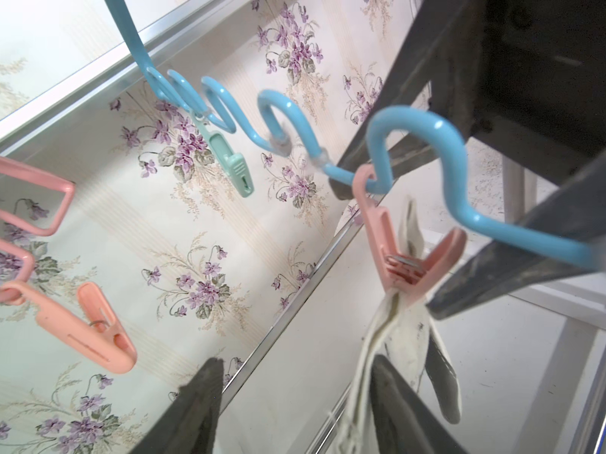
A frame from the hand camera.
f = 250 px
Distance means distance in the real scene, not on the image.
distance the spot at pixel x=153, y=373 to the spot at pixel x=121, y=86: 13.6 inches.
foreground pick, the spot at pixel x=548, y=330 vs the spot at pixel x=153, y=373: The spot at pixel x=548, y=330.
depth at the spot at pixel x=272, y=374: 14.9 inches.
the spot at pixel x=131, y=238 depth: 12.6 inches.
